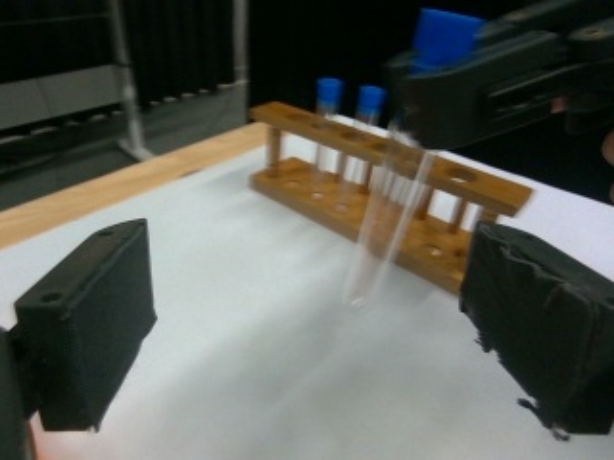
<question>Quick one: depth of the spot at (250, 31)?</question>
<answer>around 141.9 cm</answer>
<question>depth check: the spot at (501, 100) beyond the spot at (89, 115)? Write 1 for yes and 0 for no.</question>
<answer>0</answer>
<question>Camera distance of the spot at (601, 66)?</question>
<answer>around 12.0 cm</answer>
<question>Where along the depth axis is the spot at (474, 196), counting from the camera?</question>
<answer>around 29.1 cm</answer>
<question>How much distance separates the camera from the spot at (35, 374)?</question>
<answer>around 6.7 cm</answer>
<question>Where along the depth axis is the spot at (223, 71), counting from the camera?</question>
<answer>around 256.0 cm</answer>
<question>Estimate, in the real 3D scene, the distance from the spot at (601, 66) to the spot at (89, 115).</question>
<answer>around 228.7 cm</answer>
